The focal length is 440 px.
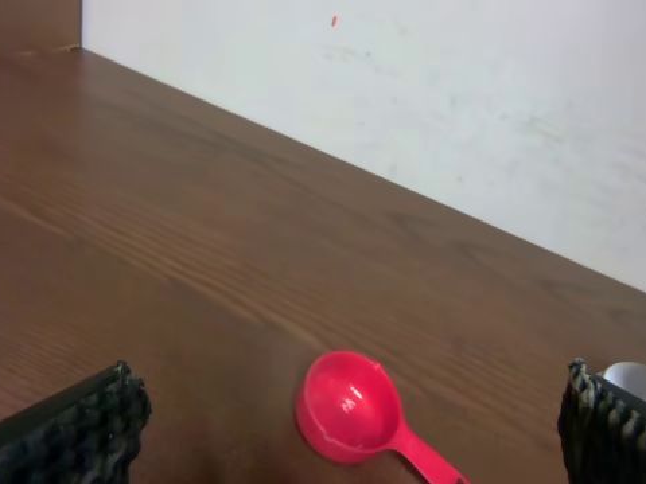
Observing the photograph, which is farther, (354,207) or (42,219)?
(354,207)

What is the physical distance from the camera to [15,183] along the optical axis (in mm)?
374

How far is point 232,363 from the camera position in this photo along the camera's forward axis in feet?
0.956

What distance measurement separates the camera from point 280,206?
0.468 m

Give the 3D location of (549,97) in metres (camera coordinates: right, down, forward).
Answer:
(0.273, -0.174, 0.504)

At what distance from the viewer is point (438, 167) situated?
58.0 centimetres

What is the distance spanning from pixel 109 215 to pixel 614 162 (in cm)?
56.2

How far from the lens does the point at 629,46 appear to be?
1.503 feet

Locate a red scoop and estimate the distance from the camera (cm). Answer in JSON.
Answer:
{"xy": [353, 405], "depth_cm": 28.1}

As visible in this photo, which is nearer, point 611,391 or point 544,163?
point 611,391

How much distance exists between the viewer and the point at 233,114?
629 mm

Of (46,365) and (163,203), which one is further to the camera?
(163,203)

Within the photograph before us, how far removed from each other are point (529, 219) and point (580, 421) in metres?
0.545

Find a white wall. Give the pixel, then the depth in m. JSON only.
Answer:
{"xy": [463, 109], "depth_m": 0.538}

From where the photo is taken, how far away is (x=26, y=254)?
31.7cm

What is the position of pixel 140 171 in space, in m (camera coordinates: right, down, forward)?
(-0.177, -0.069, 0.442)

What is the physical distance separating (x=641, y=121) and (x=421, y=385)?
1.401 feet

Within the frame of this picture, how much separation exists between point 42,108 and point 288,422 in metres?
0.432

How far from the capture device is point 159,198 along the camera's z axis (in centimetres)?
41.6
